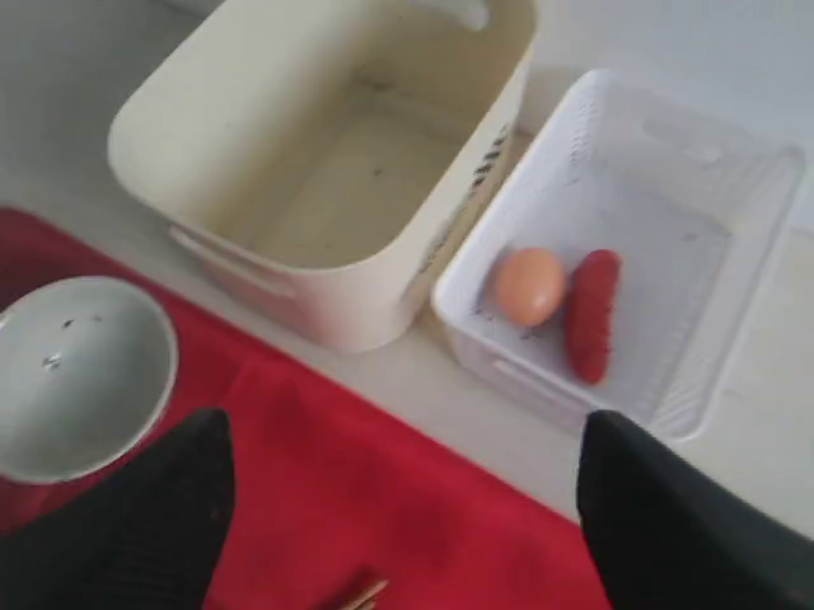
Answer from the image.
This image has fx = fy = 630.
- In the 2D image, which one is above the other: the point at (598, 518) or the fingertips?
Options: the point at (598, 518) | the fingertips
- the fingertips
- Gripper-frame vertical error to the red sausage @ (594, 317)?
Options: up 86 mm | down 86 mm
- down 86 mm
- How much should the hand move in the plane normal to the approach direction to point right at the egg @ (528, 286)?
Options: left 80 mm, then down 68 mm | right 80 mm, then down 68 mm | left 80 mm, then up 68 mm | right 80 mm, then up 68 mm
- right 80 mm, then down 68 mm
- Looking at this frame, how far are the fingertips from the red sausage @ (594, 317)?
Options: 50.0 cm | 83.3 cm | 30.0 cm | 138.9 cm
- 30.0 cm
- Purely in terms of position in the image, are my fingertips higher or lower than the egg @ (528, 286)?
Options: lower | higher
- lower
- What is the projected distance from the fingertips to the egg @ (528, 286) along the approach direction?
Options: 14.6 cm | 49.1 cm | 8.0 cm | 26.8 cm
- 26.8 cm
